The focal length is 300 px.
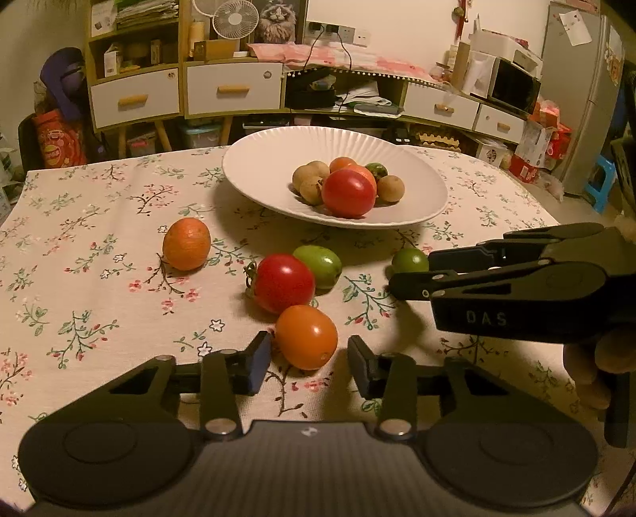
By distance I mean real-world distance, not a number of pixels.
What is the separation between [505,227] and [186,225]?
0.319 m

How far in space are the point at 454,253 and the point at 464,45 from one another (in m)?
1.489

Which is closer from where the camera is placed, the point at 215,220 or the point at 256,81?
the point at 215,220

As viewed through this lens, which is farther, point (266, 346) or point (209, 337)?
point (209, 337)

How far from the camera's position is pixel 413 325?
0.595 ft

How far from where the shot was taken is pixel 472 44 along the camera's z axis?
1.069 metres

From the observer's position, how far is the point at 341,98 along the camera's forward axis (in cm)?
107.8

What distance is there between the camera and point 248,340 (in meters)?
0.167

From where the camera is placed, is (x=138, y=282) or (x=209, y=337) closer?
(x=209, y=337)

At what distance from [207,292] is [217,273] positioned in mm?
19

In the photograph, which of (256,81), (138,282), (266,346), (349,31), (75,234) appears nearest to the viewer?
(266,346)

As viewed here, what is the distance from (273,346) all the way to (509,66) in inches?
67.85

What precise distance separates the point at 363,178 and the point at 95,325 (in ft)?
0.712

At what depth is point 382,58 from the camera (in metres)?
1.029

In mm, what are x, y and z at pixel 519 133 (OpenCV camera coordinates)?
(1283, -843, 1316)

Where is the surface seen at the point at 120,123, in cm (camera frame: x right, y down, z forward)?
(-72.8, -57.5, 86.8)

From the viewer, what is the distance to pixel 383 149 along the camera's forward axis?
1.048 ft

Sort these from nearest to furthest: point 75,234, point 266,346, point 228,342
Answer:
point 266,346, point 228,342, point 75,234

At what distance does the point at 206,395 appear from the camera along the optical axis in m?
0.073

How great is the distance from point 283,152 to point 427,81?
1179 millimetres

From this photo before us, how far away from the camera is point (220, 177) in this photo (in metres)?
0.297

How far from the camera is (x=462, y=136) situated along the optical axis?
136.2 cm

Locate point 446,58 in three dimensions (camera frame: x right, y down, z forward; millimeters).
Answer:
(765, -1188, 1195)
